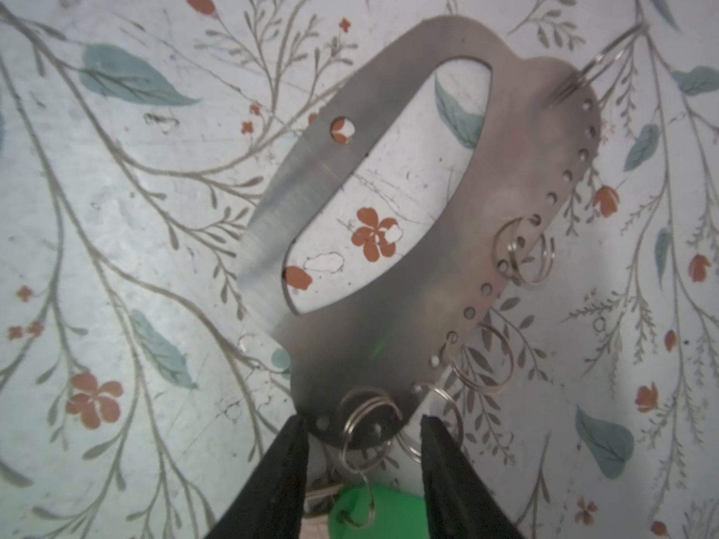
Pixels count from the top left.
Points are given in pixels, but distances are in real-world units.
distance between point column 493, row 75 and point column 68, row 321: 155 mm.
estimated 3D distance, point column 164, row 474 to point column 476, row 83: 158 mm.
point column 630, row 32 z distance from camera: 115 mm.
depth at point column 144, row 259: 91 mm.
farther target (point column 68, row 321, point column 644, row 124): Point column 644, row 124.
depth of point column 164, row 474: 95 mm.
point column 493, row 75 camera depth: 106 mm.
distance between point column 630, row 32 and point column 644, row 124: 34 mm.
